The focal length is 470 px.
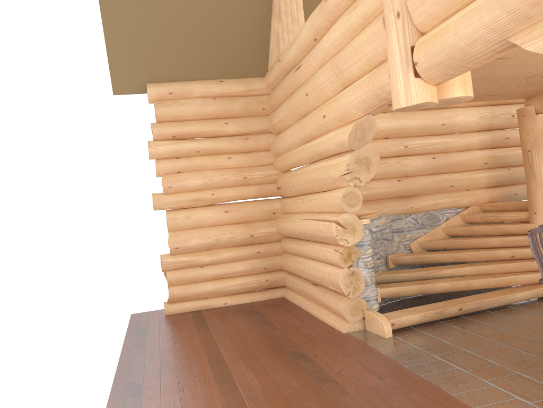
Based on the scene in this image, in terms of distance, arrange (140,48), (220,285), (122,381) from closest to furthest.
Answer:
(122,381)
(140,48)
(220,285)

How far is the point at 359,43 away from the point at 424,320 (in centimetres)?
367

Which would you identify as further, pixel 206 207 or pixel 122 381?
pixel 206 207

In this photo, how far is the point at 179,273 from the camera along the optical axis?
8.93 meters

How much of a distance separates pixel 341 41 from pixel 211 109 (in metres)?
3.80

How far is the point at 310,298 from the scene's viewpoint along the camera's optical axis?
26.0ft

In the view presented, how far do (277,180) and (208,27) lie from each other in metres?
3.13

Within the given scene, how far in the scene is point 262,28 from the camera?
8791 millimetres

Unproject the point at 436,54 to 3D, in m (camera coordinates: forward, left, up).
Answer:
(3.82, -1.34, 1.21)

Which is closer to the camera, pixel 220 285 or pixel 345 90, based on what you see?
pixel 345 90

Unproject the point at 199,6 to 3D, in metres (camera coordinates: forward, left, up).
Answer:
(8.26, 1.27, 3.46)

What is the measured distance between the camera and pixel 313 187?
7446 millimetres

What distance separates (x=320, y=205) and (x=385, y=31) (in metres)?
3.25

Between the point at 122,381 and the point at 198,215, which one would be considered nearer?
the point at 122,381

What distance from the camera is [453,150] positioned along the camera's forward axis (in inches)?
327

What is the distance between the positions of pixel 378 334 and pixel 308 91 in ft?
11.5

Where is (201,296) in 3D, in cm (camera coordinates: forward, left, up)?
(901, 135, -177)

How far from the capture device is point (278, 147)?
346 inches

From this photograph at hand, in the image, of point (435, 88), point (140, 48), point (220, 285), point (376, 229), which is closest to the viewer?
point (435, 88)

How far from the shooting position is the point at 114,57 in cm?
843

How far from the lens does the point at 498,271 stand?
23.6 ft

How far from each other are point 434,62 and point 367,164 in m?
2.34

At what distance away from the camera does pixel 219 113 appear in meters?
9.12
